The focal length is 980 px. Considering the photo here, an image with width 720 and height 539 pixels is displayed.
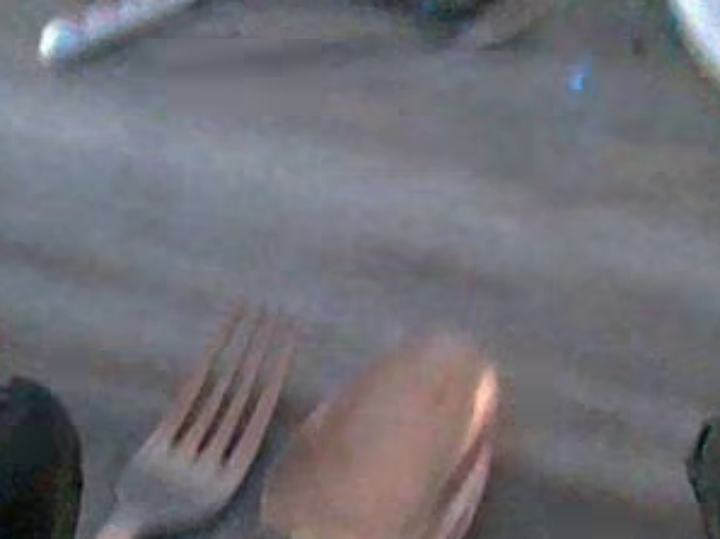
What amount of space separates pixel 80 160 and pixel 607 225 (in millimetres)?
160

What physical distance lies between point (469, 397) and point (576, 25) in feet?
0.856

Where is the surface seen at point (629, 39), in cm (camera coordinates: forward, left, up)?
(42.5, -11.1, 9.5)

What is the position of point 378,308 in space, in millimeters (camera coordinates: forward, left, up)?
(252, -4, -10)

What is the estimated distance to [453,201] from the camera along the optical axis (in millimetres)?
303

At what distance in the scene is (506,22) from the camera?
1.385ft

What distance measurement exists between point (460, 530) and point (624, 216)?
147 mm

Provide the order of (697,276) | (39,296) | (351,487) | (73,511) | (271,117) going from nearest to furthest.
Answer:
(73,511), (351,487), (39,296), (697,276), (271,117)

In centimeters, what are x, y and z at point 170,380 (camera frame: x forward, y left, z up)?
(22.0, 4.3, -2.5)

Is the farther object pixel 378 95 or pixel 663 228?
pixel 378 95

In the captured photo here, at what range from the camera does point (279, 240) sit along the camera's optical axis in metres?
0.274

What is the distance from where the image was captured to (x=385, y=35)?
40.4 centimetres

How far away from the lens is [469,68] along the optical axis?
387 millimetres

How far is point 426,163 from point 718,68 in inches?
4.18

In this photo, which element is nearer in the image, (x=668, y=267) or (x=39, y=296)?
(x=39, y=296)

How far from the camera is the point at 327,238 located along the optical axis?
27.8cm

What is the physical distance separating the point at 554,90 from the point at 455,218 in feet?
0.351

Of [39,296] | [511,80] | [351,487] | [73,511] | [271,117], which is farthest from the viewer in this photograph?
[511,80]

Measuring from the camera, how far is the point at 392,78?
37.1 cm

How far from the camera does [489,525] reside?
0.196 meters

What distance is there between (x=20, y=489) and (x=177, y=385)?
0.141m

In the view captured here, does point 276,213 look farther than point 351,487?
Yes

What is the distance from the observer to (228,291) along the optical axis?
0.823 feet
